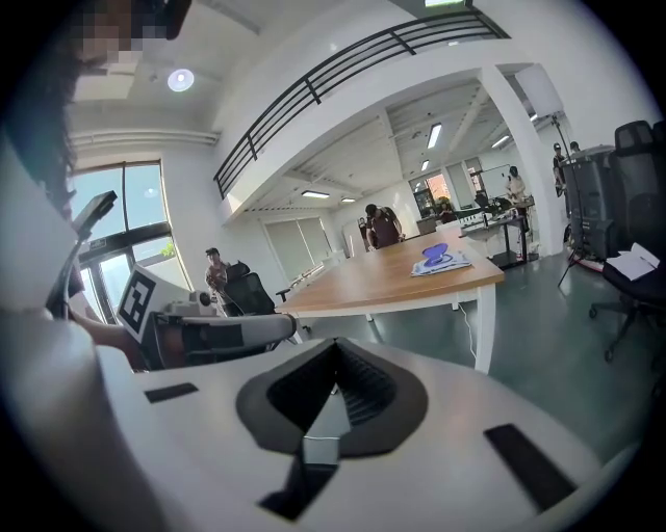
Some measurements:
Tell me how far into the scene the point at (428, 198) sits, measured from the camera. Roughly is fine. ~547 centimetres
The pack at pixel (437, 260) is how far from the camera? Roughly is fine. ~55 centimetres
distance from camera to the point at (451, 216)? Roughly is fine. ~528 centimetres
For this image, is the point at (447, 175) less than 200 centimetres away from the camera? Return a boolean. False
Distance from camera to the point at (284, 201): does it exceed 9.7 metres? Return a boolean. False
